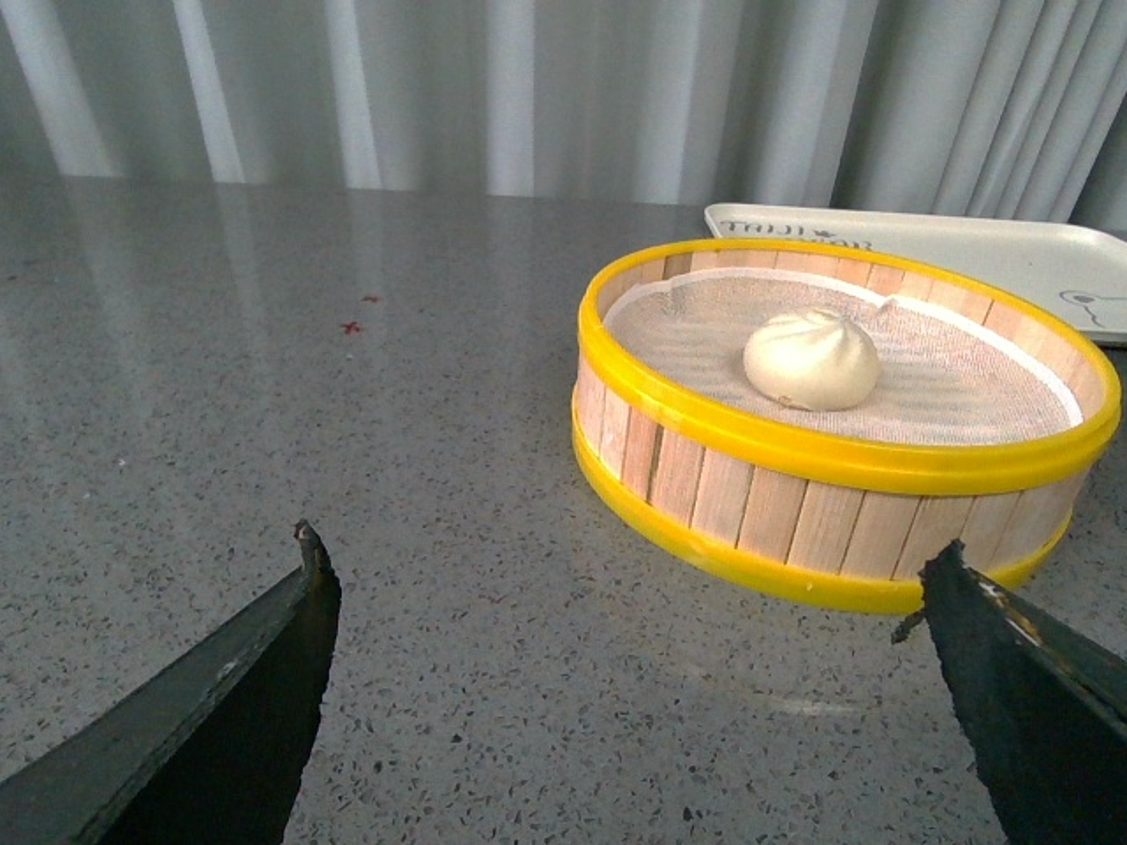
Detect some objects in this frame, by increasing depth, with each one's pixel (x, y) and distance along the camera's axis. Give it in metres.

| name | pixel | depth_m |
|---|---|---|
| round bamboo steamer basket | [793, 513] | 0.233 |
| white steamed bun | [809, 358] | 0.300 |
| white plastic tray | [1078, 275] | 0.600 |

